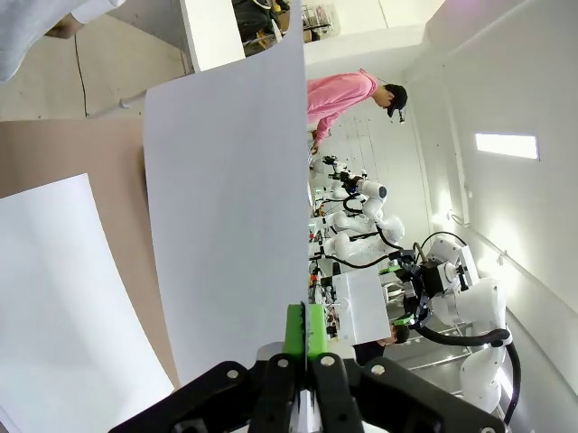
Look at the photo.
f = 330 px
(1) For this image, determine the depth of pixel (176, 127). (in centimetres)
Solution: 17.9 centimetres
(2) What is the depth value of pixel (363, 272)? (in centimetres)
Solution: 241.4 centimetres
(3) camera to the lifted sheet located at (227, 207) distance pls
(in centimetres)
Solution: 17.4 centimetres
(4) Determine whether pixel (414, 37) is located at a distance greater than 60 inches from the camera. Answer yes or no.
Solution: Yes
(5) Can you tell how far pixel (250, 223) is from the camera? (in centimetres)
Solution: 17.0 centimetres
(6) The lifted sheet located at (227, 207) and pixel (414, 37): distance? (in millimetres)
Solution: 4152 millimetres
